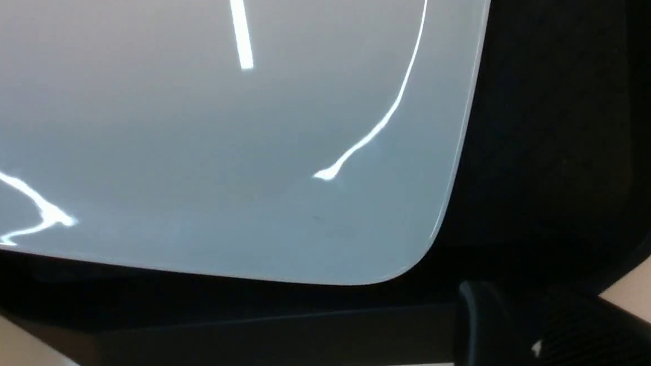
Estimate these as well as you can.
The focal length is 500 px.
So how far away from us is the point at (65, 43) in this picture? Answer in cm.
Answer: 22.1 centimetres
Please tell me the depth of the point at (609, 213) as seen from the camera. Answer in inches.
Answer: 8.2 inches
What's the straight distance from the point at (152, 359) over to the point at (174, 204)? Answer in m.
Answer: 0.068 metres
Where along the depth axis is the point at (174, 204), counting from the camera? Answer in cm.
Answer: 23.0 centimetres
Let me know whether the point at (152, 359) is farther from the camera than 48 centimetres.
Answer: no
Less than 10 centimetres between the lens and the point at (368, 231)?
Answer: no
